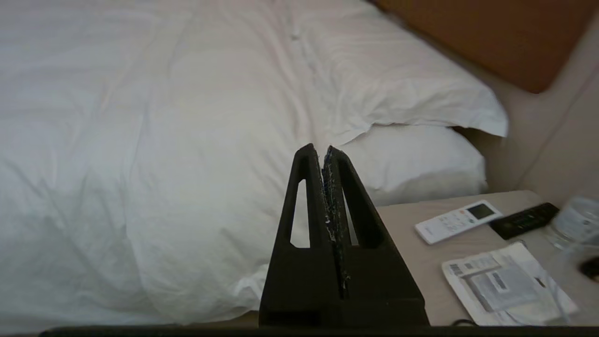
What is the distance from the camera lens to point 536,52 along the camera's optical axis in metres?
0.656

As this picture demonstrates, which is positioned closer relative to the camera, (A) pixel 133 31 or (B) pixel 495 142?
(B) pixel 495 142

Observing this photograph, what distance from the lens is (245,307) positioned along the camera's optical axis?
593 mm

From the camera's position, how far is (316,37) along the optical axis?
1.064m

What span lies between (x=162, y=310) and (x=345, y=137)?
0.526 metres

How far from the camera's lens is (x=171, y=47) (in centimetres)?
106.2

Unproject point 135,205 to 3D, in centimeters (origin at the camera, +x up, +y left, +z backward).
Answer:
(-6.9, 31.0, -56.2)

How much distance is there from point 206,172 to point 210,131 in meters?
0.091

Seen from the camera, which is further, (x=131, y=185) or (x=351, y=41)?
(x=351, y=41)

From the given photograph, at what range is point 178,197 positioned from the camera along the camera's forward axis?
1.836 ft

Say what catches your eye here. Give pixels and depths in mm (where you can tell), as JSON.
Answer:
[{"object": "water bottle", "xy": [575, 219]}, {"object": "duvet", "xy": [140, 140], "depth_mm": 612}, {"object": "white remote", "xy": [458, 221], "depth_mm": 615}, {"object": "black remote", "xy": [524, 219], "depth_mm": 626}]

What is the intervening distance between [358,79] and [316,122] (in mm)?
156

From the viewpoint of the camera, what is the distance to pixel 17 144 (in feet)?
1.975

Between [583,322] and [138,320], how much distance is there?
2.829 feet

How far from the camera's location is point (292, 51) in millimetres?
1027

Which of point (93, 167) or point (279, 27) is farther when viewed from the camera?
point (279, 27)

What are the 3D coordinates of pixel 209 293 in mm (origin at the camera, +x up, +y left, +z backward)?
(-237, 175, -571)

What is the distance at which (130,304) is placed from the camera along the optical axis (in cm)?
66.7
